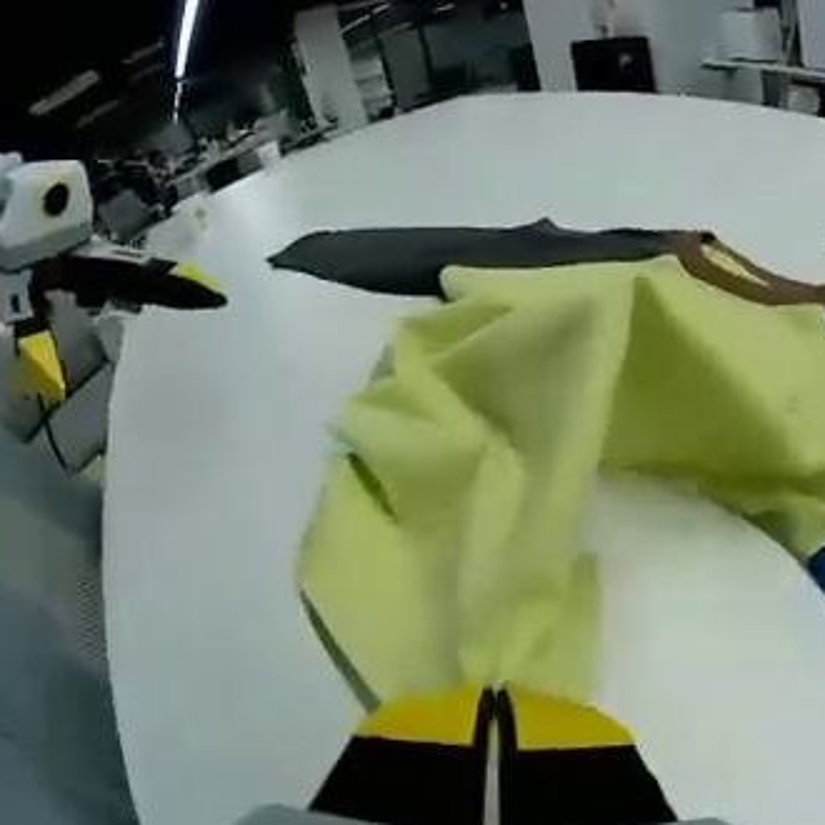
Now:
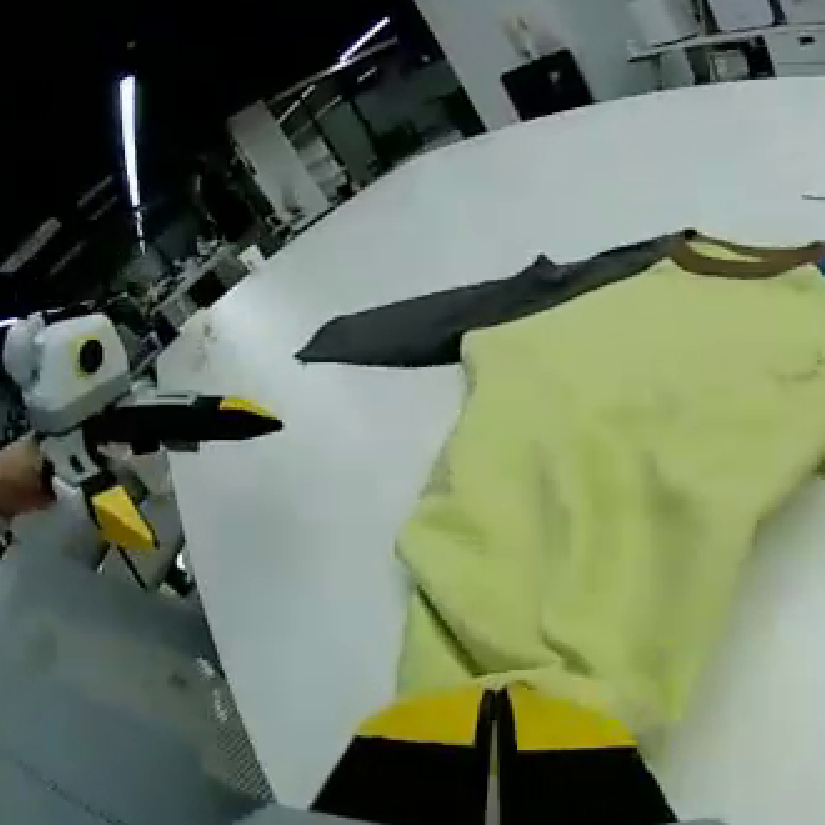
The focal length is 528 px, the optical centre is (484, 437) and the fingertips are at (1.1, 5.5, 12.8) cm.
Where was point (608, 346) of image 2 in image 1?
[581, 325]
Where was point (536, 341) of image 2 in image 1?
[513, 295]
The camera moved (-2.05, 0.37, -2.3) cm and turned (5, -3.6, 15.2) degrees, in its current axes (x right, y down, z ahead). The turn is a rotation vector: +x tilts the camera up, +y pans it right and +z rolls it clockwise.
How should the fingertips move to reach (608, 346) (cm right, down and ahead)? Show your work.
Same point in image 1: (581, 325)
Lens distortion: too large to triangulate
Estimated depth ≈ 31.9 cm
Right of the camera ≈ 7.8 cm
Down from the camera ≈ -5.7 cm
Offset = (right, down, depth) − fingertips = (7.8, -5.7, 31.9) − (1.1, 5.5, 12.8) = (6.7, -11.2, 19.1) cm
Between the fingers? no
